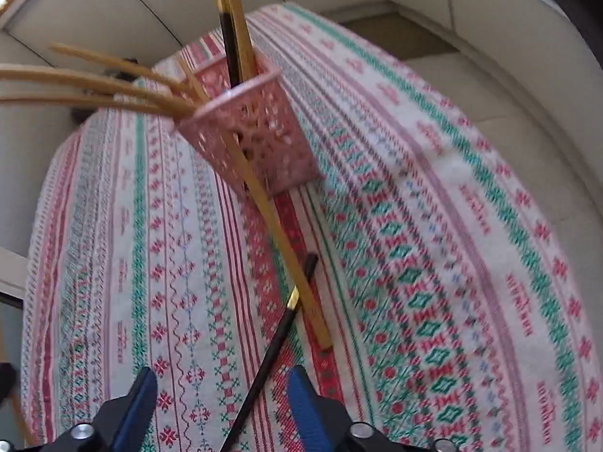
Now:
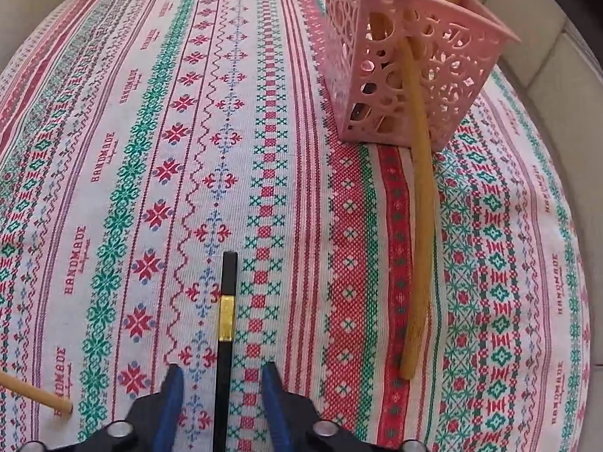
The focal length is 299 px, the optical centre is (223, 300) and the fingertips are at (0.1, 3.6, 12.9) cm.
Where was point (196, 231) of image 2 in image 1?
[179, 304]
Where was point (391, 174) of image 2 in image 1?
[285, 213]
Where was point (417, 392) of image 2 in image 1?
[342, 356]
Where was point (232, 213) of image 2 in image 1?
[196, 285]
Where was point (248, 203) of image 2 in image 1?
[203, 276]
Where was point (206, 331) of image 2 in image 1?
[196, 358]
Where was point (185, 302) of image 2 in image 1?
[182, 346]
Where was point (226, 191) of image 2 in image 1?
[190, 273]
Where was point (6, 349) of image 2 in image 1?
[89, 409]
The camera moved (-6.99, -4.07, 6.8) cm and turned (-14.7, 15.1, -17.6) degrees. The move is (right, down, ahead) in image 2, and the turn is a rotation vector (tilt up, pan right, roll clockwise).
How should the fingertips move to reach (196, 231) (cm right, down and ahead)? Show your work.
In image 1: (179, 304)
Lens distortion: small
With the camera's turn undone = (179, 304) rotated by (14.7, -15.1, 17.6) degrees = (104, 195)
Shift in x = 104 - 196 = -92 px
Pixels from centre = 104 - 223 = -119 px
Depth = (focal length · move right - pixels from centre · move ahead) / shift = (299 · (-6.99) - (-119) · 6.8) / (-92) = (-2090.01 - (-809.2)) / (-92) = -1280.81 / (-92) = 13.9 cm
Right of the camera = (x - centre x) · depth / focal length = (196 - 223) · 13.9 / 299 = -1.3 cm
Down from the camera = (y - centre y) · depth / focal length = (231 - 300) · 13.9 / 299 = -3.2 cm
Offset = (right, down, depth) - fingertips = (-1.3, -3.2, 13.9) - (0.1, 3.6, 12.9) = (-1.4, -6.8, 1.0) cm
Between the fingers? no
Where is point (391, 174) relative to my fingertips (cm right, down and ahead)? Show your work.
In image 1: (285, 213)
Lens distortion: too large to triangulate
Estimated depth ≈ 12.7 cm
Right of the camera ≈ 8.7 cm
Down from the camera ≈ -6.6 cm
Offset = (right, down, depth) - fingertips = (8.7, -6.6, 12.7) - (0.1, 3.6, 12.9) = (8.6, -10.2, -0.2) cm
Between the fingers? no
